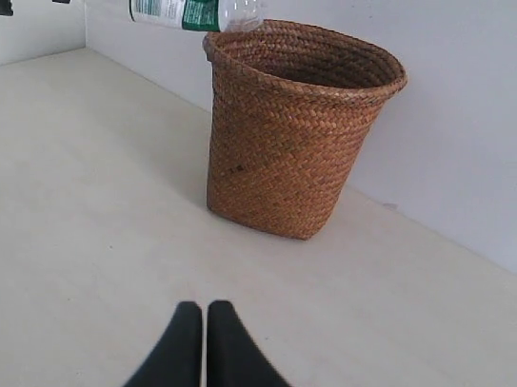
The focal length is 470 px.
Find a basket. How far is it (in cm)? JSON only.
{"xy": [288, 143], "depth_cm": 55.5}
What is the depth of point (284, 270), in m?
0.615
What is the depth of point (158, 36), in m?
0.954
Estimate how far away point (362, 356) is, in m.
0.523
